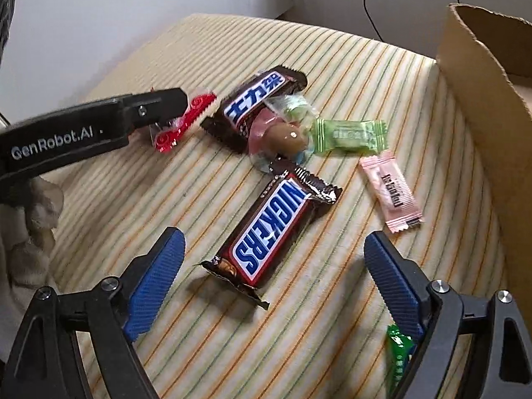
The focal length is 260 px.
Q1. To wedge a folded napkin into the gap between the brown ball candy near (285, 140) and the pink candy near (392, 192), which side of the pink candy near (392, 192) should it go against, from the camera's view: right or left?
[A] left
[B] right
A1. [A]

Q2. Suppose we store range-from-camera for the green packet near (398, 355) and the pink candy near (392, 192). Which gets the minimum of the two ranges, the green packet near (398, 355) or the pink candy near (392, 192)?
[A] the pink candy
[B] the green packet
A2. [B]

Q3. If the green packet near (398, 355) gets picked up only if it is not farther from the camera than the pink candy near (392, 192), does the green packet near (398, 355) get picked up?
[A] no
[B] yes
A3. [B]

Q4. Coming at the brown ball candy near (285, 140) from the side opposite the pink candy near (392, 192): is that the left or right in the camera image?
[A] right
[B] left
A4. [B]

